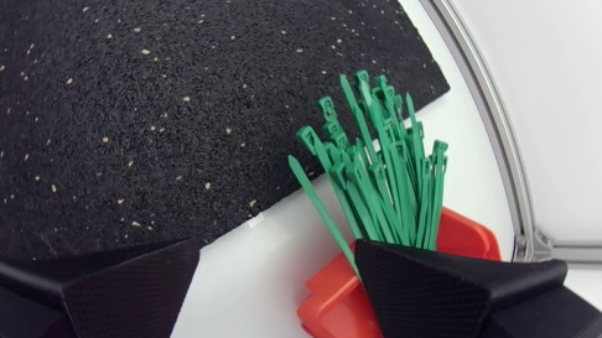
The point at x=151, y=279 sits 3 inches from the camera.
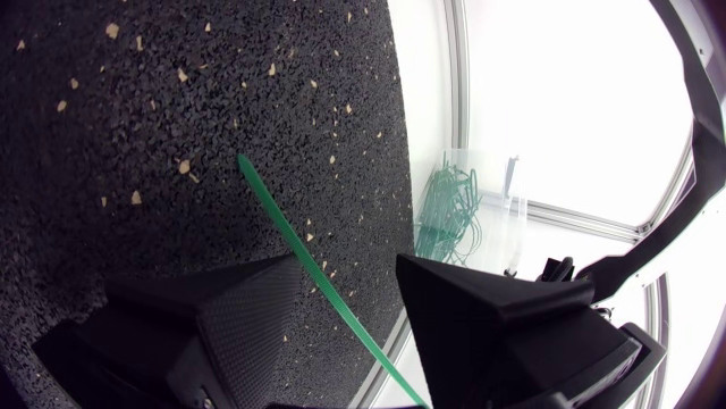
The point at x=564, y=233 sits 22 inches from the camera.
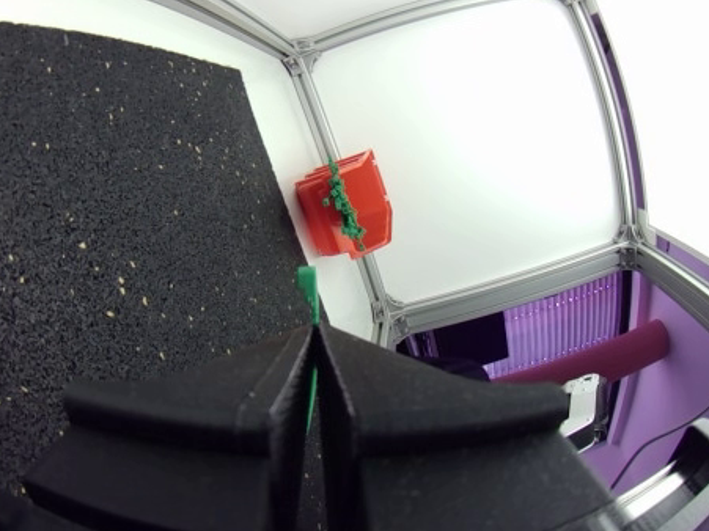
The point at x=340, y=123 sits 32 inches from the camera.
